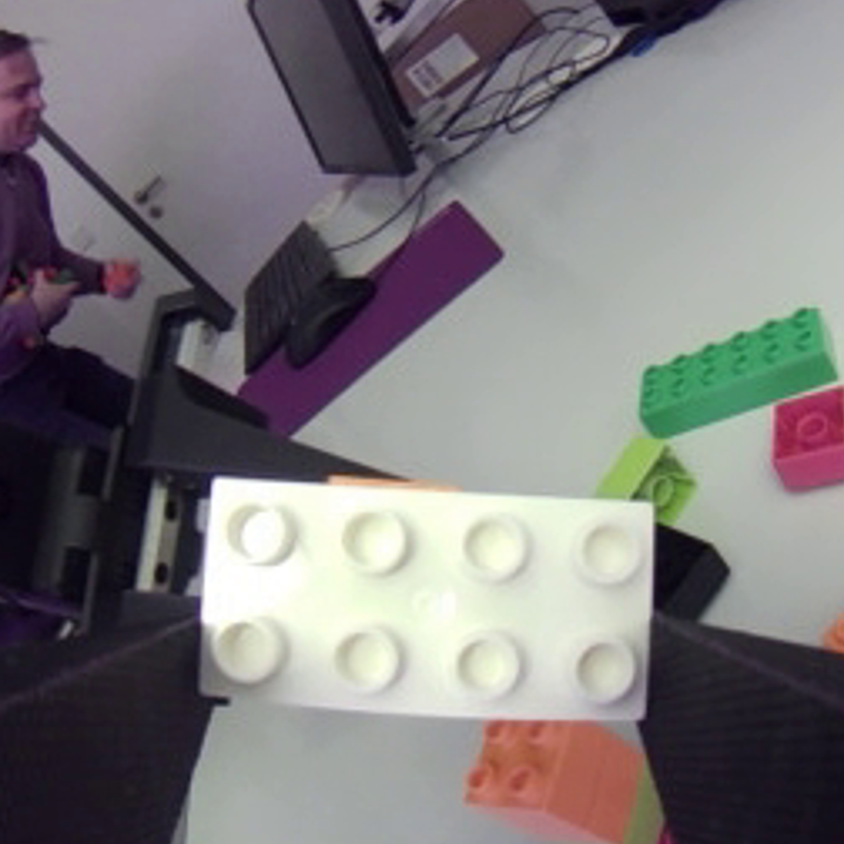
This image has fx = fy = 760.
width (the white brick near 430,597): 35 millimetres
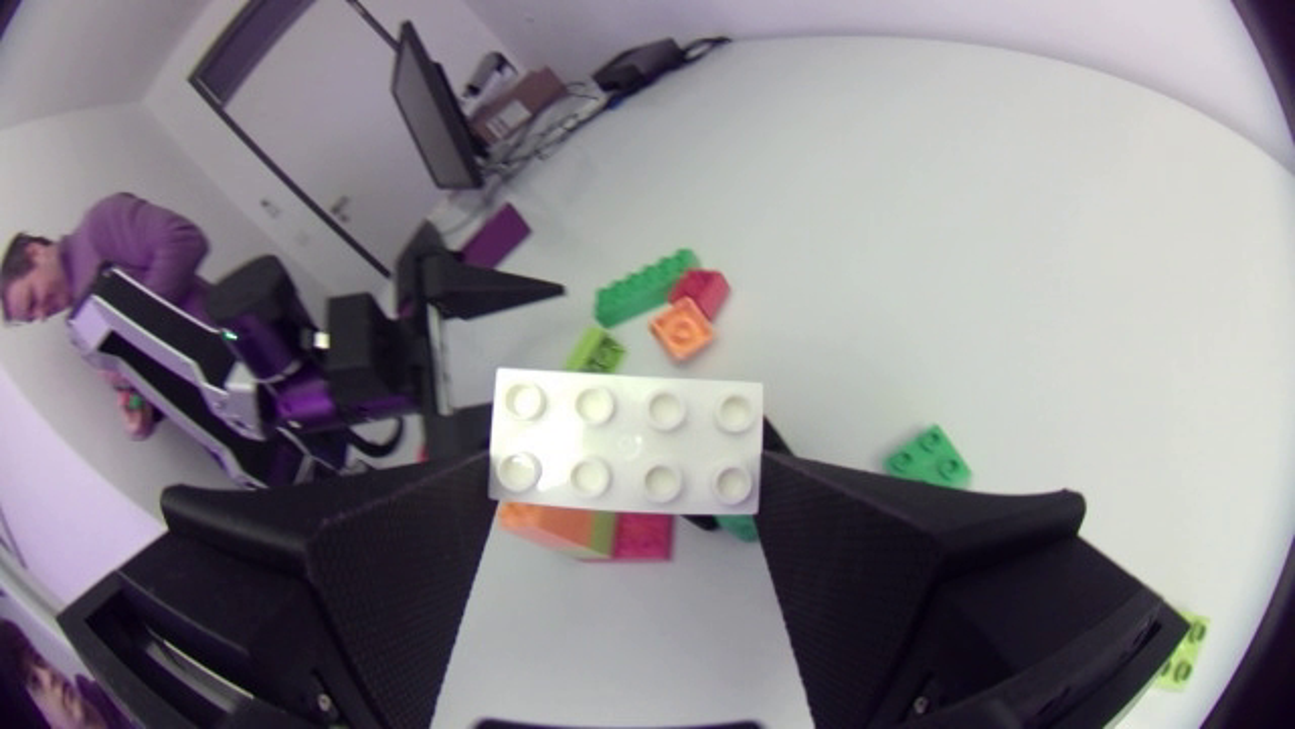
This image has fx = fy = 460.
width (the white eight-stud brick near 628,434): 34 millimetres
